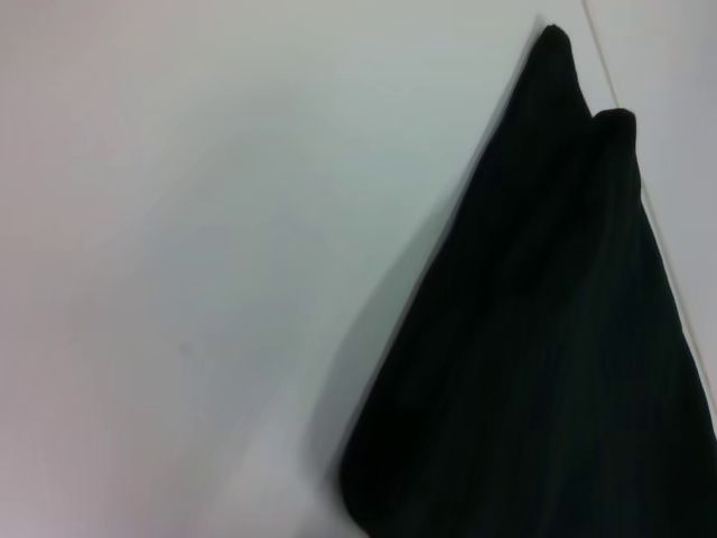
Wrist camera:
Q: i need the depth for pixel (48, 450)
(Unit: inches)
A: 4.9 inches.
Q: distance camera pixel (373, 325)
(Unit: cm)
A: 19.7 centimetres.
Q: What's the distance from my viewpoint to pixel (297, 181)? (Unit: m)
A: 0.174 metres.
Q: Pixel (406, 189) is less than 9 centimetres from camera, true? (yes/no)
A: No.
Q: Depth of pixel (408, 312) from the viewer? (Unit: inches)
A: 8.2 inches.
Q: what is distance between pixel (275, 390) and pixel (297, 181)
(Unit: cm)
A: 5.3 centimetres.
